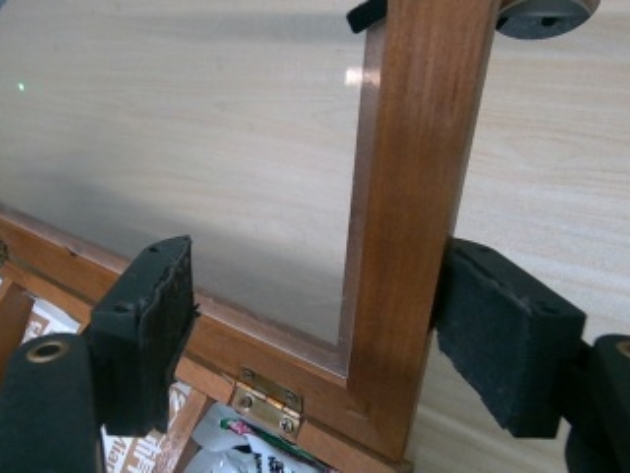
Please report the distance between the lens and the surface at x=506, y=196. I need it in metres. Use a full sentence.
From the viewpoint of this photo, the surface at x=506, y=196 is 0.196 metres away.

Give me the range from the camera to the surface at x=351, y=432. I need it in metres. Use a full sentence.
In this image, the depth of the surface at x=351, y=432 is roughly 0.126 metres.

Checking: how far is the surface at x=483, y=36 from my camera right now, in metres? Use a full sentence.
The surface at x=483, y=36 is at a depth of 0.068 metres.

